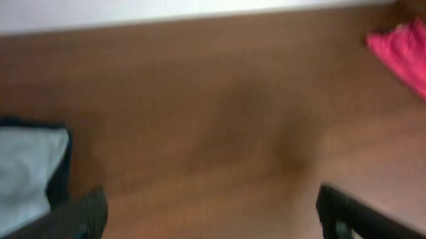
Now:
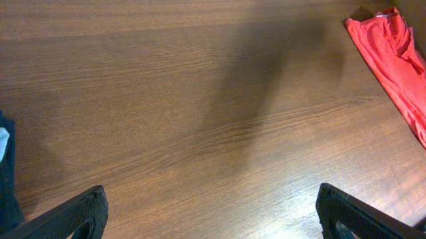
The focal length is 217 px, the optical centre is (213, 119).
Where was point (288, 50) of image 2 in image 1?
[306, 67]
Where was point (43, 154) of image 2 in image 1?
[91, 160]
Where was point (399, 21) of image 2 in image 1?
[422, 29]
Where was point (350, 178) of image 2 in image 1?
[395, 190]
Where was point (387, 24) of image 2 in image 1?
[410, 34]
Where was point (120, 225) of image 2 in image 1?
[151, 225]
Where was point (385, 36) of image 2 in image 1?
[411, 45]
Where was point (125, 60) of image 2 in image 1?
[158, 84]
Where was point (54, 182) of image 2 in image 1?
[98, 184]
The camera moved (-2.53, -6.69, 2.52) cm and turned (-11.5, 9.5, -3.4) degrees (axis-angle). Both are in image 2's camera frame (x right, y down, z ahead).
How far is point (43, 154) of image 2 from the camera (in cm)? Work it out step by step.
Same point in image 1: (91, 160)
Lens distortion: small
Without the rotation = (91, 160) rotated by (11.5, -9.5, 3.4) degrees = (39, 109)
Shift in y = 109 - 154 = -45 px
Pixels from centre = 109 - 119 = -10 px
Depth = (focal length · move down - pixels from centre · move ahead) / shift = (217 · (-6.69) - (-10) · 2.52) / (-45) = (-1451.73 - (-25.2)) / (-45) = -1426.53 / (-45) = 31.7 cm
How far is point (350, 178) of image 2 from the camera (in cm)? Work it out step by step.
Same point in image 1: (395, 190)
Lens distortion: small
Without the rotation = (395, 190) rotated by (11.5, -9.5, 3.4) degrees = (332, 147)
Shift in y = 147 - 178 = -31 px
Pixels from centre = 147 - 119 = 28 px
Depth = (focal length · move down - pixels from centre · move ahead) / shift = (217 · (-6.69) - 28 · 2.52) / (-31) = (-1451.73 - 70.56) / (-31) = -1522.29 / (-31) = 49.1 cm
